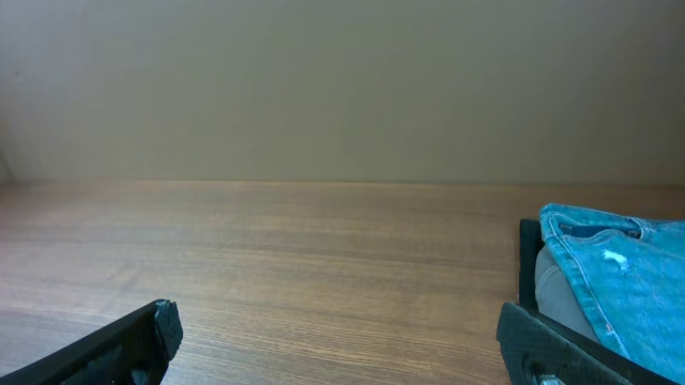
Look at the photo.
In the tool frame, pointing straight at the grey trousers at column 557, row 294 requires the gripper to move down.
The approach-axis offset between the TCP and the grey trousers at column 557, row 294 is 16.3 cm.
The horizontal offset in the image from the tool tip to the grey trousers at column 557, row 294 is 18.7 cm right.
